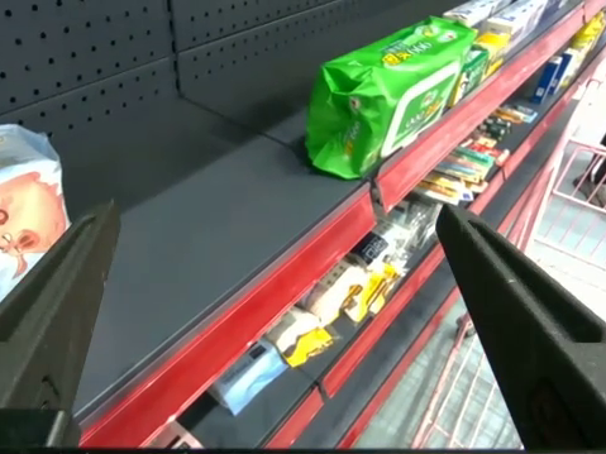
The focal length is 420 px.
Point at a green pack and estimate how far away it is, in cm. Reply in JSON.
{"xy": [383, 86], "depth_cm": 35.5}
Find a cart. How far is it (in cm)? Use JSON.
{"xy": [588, 242], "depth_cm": 167.7}
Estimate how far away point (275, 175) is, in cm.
43.0
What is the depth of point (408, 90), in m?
0.370
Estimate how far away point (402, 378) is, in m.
1.192
